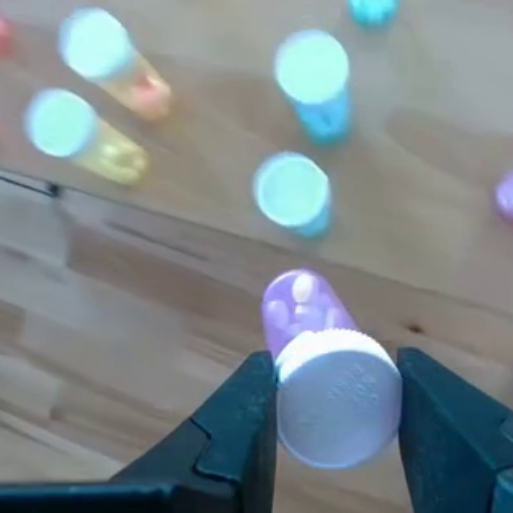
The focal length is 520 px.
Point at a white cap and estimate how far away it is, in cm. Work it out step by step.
Position in the image: (337, 397)
Endpoints: (339, 329), (339, 467)
Apparent size = 467 - 329 = 138 px
Physical size ≈ 2.7 cm
Distance = focal length · physical size / apparent size = 520 · 2.7 / 138 = 10.2 cm
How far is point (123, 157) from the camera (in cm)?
26.0
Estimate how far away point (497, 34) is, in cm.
24.7
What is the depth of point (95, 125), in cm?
21.5
